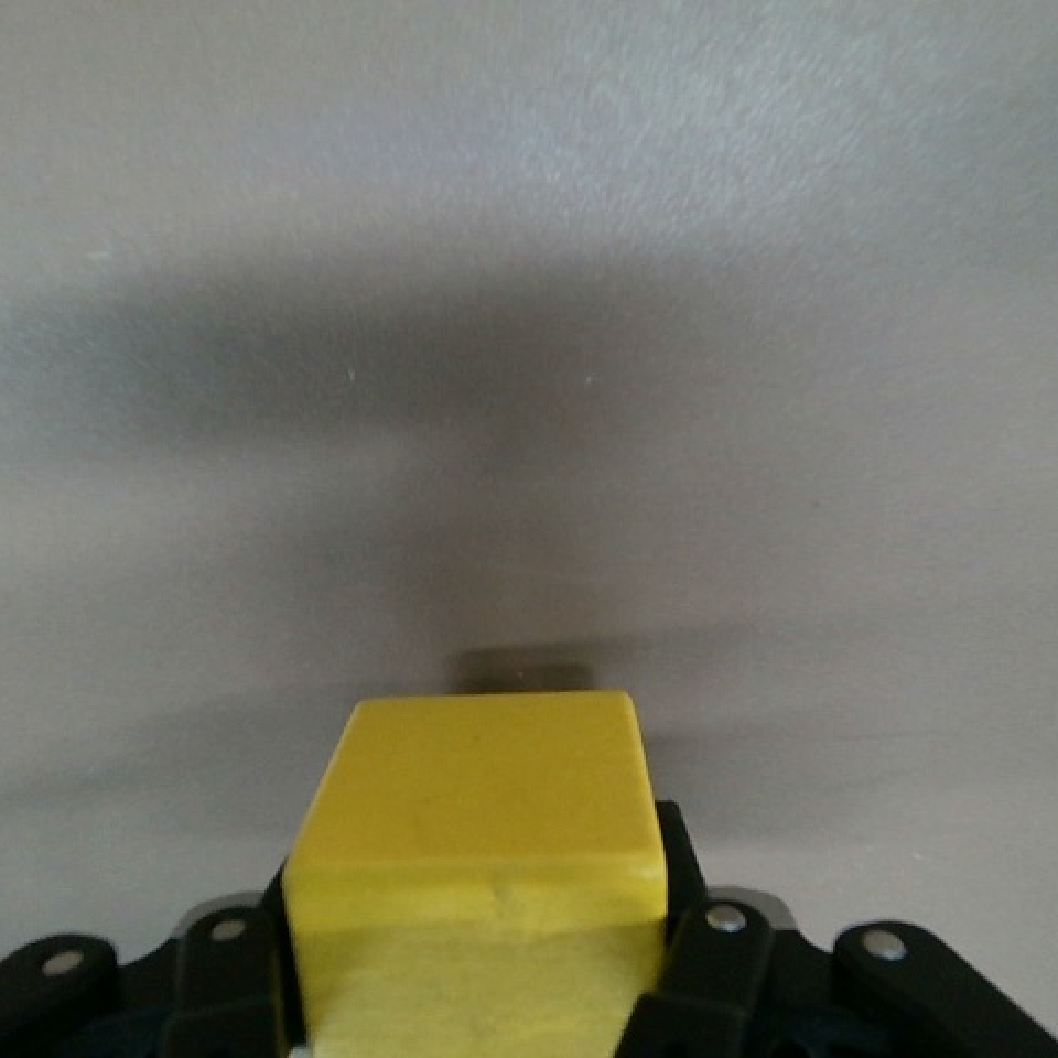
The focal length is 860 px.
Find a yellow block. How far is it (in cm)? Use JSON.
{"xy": [477, 865], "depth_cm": 10.9}
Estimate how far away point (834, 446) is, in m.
0.152
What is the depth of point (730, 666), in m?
0.166
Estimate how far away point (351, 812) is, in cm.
12.0
